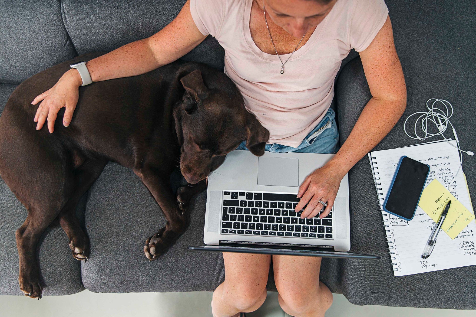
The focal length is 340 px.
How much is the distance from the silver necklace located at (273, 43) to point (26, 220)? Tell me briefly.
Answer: 27.8 inches
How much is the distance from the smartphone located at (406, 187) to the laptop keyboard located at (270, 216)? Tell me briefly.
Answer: 12.3 inches
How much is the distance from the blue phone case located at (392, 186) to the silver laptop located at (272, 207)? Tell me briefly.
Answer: 10.9 inches
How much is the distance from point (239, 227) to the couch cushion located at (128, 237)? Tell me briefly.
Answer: 11.1 inches
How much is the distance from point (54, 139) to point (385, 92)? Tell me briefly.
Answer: 29.3 inches
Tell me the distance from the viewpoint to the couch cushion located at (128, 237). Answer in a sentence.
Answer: I'd say 32.7 inches.
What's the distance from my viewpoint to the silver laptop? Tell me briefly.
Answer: Roughly 30.5 inches.
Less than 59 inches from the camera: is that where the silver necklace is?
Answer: Yes.
